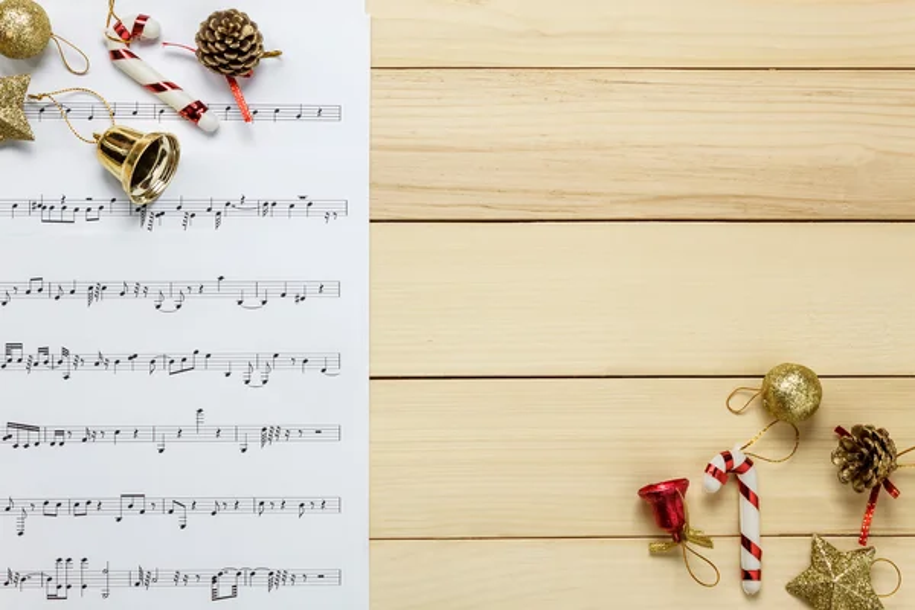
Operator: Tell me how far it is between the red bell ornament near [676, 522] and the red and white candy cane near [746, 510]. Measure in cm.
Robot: Approximately 3.8 cm.
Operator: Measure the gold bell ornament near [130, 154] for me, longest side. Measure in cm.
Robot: Approximately 7.4 cm.
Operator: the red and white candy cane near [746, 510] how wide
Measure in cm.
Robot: Approximately 2.7 cm.
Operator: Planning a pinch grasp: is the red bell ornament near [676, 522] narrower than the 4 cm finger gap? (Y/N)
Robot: Y.
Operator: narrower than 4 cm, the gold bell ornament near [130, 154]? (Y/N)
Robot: Y.
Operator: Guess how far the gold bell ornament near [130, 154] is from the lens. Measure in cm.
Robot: Approximately 67.0 cm.
